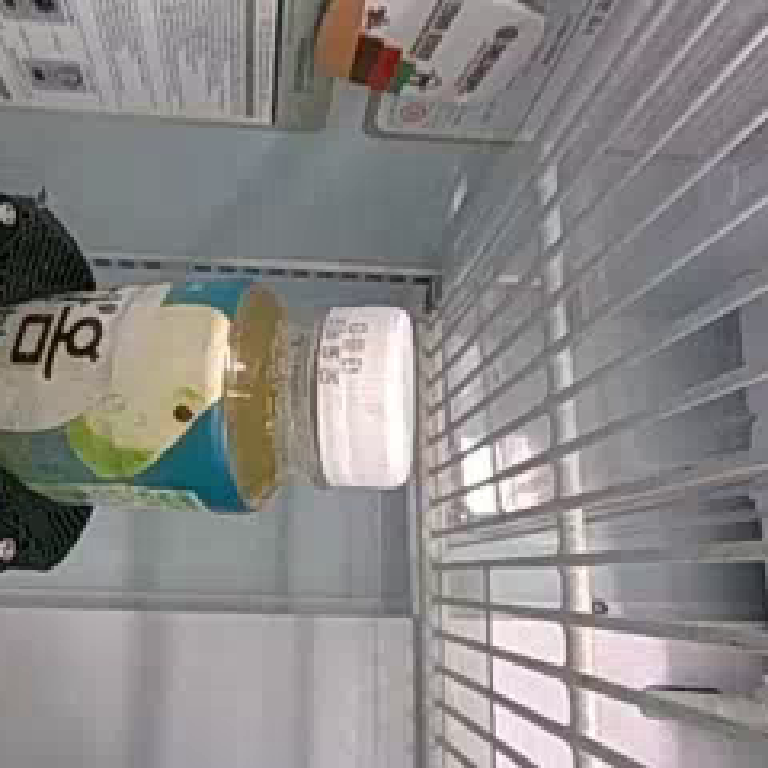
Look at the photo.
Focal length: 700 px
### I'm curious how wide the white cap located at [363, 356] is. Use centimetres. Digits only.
2.0

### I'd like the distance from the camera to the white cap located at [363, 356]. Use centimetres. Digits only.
13.6

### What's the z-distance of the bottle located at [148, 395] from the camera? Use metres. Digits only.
0.134

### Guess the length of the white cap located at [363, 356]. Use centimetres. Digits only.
3.6

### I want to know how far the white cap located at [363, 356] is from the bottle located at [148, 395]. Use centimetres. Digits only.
4.2

